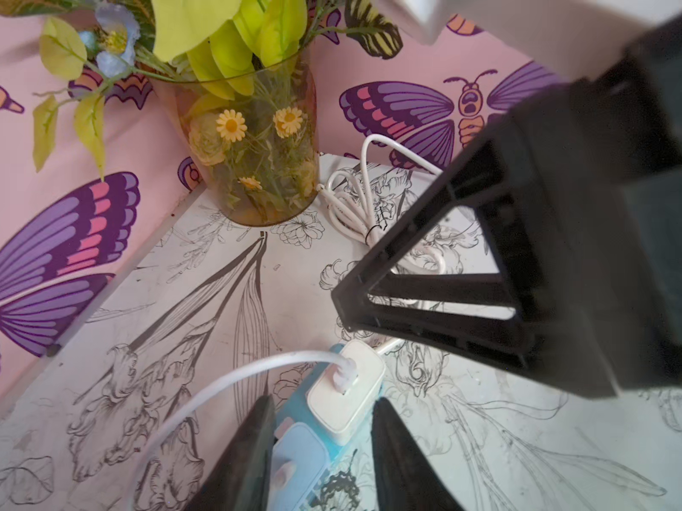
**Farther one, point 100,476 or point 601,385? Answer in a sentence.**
The more distant is point 100,476.

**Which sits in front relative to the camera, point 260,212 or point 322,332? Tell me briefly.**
point 322,332

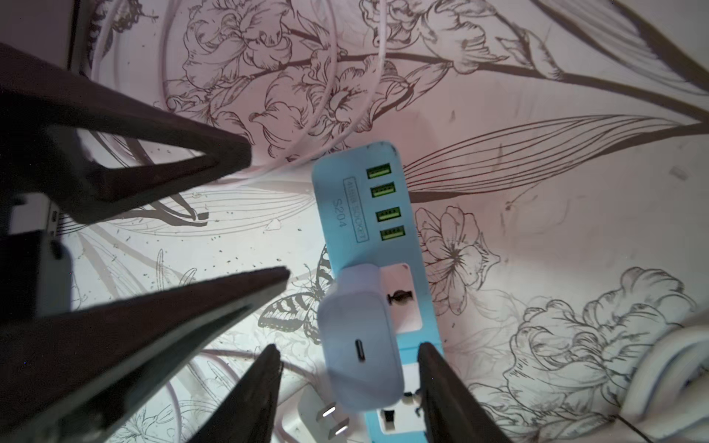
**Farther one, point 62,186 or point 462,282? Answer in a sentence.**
The more distant is point 462,282.

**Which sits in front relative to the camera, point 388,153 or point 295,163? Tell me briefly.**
point 388,153

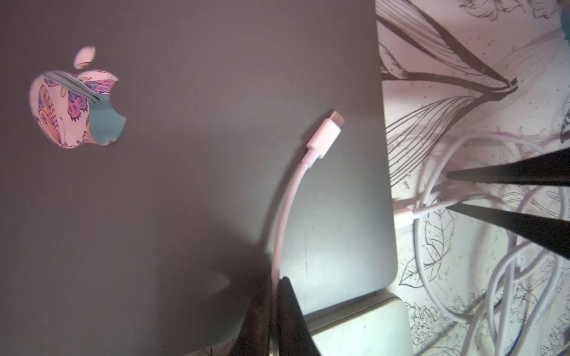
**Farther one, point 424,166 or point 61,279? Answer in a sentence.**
The more distant is point 424,166.

